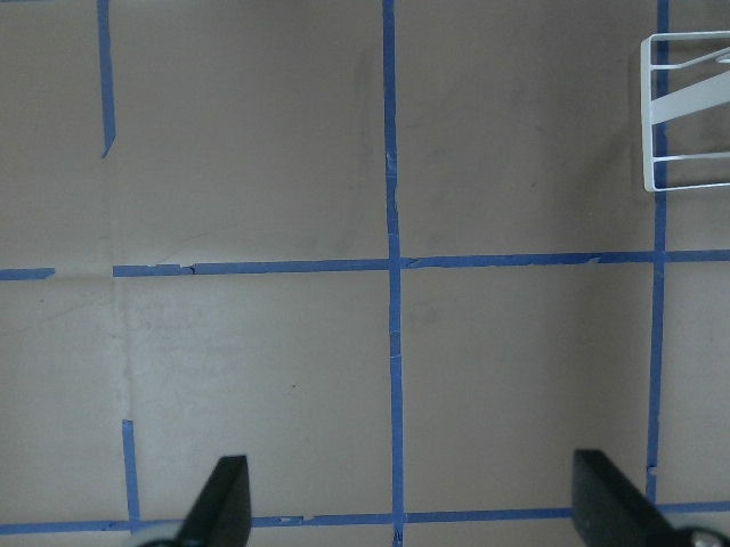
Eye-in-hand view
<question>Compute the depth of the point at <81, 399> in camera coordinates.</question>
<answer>0.483 meters.</answer>
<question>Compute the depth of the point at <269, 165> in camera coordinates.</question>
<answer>0.464 meters.</answer>
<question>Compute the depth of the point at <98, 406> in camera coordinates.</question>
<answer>0.484 meters.</answer>
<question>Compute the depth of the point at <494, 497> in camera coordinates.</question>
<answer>0.497 meters.</answer>
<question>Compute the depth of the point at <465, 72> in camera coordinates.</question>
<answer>0.458 meters.</answer>
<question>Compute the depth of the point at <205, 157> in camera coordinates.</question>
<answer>0.463 meters.</answer>
